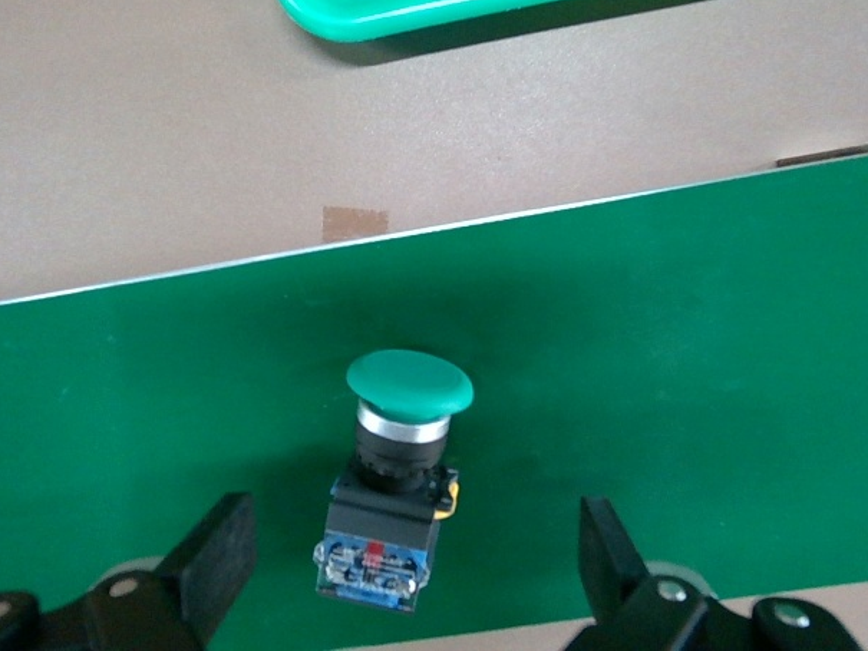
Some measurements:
Query: how far up or down should you move the gripper, in its own frame, to line up on the green-capped button at (398, 465)?
Result: up by 1.4 cm
Query: Which side of the fingers is the green-capped button at (398, 465) on, and how far over?
Result: left by 0.7 cm
